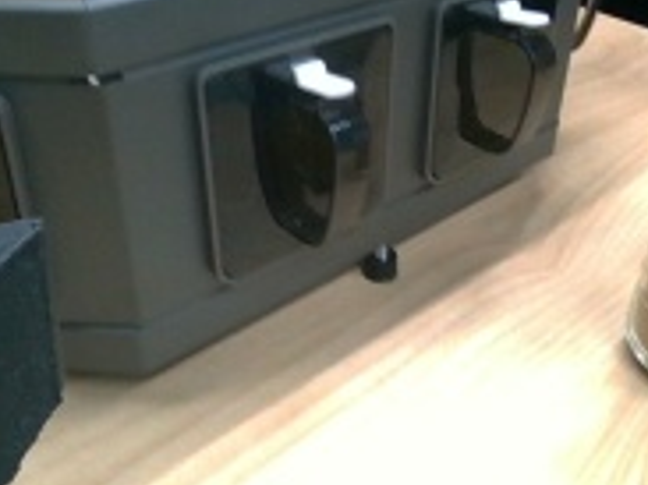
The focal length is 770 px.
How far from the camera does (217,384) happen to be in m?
0.296

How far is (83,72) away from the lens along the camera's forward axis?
0.215m

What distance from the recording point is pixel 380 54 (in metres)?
0.284

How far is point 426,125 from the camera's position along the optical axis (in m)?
0.327

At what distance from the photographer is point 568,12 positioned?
358 mm

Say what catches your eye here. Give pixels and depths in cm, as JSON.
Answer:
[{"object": "drawers", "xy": [309, 146], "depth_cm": 25.9}]

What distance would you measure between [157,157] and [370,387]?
121 mm

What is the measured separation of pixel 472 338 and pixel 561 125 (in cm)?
21.9

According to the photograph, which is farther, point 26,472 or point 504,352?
point 504,352

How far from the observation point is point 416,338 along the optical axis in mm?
319

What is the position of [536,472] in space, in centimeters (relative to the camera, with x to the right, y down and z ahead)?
(7.2, 7.8, 26.5)

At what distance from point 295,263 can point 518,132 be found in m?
0.123

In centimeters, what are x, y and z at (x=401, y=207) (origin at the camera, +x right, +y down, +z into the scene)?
(3.5, -1.6, 34.4)

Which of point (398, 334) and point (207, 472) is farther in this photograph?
point (398, 334)

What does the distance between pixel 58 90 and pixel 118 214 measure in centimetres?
4.3

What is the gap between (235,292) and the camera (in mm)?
293

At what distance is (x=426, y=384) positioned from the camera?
0.298m
